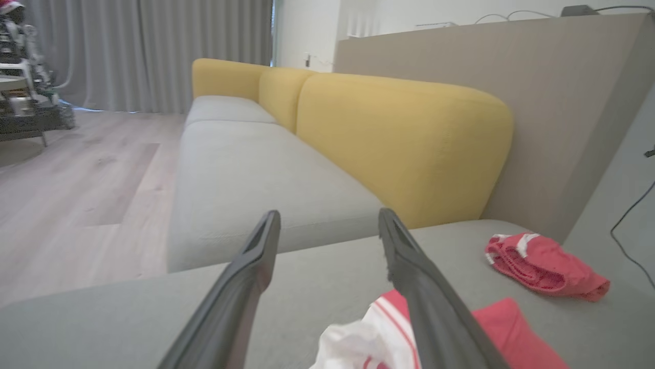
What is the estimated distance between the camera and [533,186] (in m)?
0.665

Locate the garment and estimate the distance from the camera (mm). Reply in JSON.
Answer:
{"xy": [501, 328], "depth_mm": 171}

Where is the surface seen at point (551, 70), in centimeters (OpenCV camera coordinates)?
(59.5, -29.0, 62.1)

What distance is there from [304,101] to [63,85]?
2.647 meters

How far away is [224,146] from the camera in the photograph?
0.901 metres

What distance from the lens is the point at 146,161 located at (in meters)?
1.507

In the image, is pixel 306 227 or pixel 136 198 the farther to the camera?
pixel 136 198

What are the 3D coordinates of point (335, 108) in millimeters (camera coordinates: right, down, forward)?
(47, -301, 1051)

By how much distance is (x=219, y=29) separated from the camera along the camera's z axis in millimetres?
2675

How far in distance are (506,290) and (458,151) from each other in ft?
1.131

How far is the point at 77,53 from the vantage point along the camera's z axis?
225.8 cm

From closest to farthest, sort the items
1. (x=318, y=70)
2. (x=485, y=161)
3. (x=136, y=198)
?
(x=485, y=161)
(x=136, y=198)
(x=318, y=70)

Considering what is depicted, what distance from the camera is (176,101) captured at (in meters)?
2.742

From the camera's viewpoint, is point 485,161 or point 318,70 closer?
point 485,161

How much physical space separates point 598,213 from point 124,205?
65.27 inches

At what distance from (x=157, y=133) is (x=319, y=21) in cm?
156.7

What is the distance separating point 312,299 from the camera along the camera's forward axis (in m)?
0.328

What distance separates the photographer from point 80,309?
0.284 m
